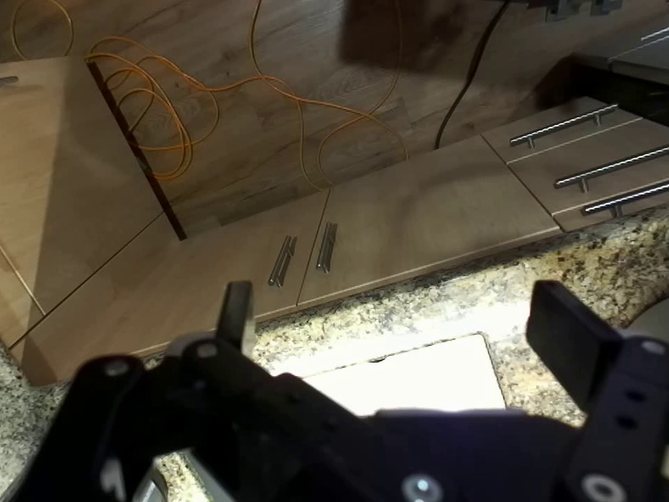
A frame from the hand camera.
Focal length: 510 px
(1) Camera-to-pixel (134, 196) range, in millimetres? Leave out the unit.
Solution: 1372
(2) More than 700 mm between the camera and pixel (299, 182)? True or false?
Solution: True.
(3) Depth of pixel (403, 194) from the viewer, in millimetres? Leave out the unit.
Solution: 1121
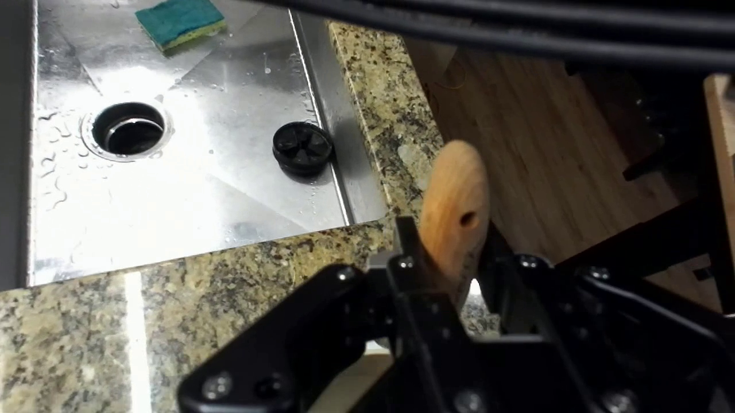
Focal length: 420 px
(4) Camera-to-pixel (15, 314) range, in millimetres? Leave out the unit.
Solution: 333
(5) More than 200 mm between the camera and pixel (131, 225)? True or false?
Solution: True.
(6) Depth of the black drain stopper at pixel (302, 144) from the viewer, in millimetres? Leave out the unit.
Solution: 608
